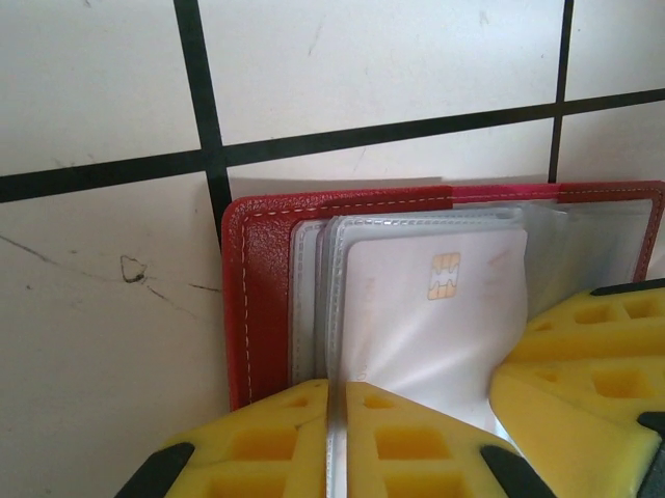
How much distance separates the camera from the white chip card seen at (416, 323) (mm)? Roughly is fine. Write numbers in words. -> ninety-eight millimetres
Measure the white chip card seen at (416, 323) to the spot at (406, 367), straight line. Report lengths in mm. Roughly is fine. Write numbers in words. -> twelve millimetres
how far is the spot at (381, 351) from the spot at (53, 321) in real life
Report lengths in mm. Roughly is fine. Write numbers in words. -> sixty-six millimetres
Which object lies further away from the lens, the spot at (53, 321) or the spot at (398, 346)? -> the spot at (398, 346)
